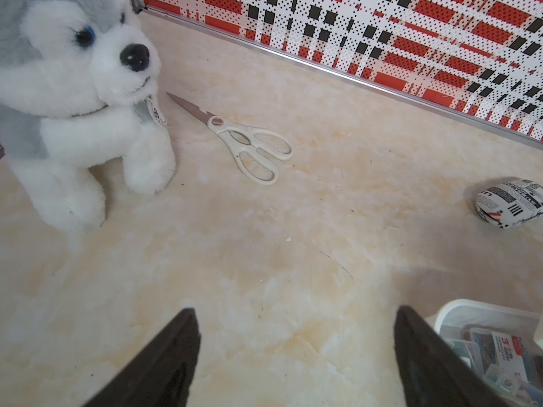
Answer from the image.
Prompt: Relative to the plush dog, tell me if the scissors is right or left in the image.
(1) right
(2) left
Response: 1

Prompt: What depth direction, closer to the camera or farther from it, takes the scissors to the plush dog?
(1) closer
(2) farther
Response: 1

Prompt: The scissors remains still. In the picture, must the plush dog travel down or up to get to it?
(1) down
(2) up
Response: 1

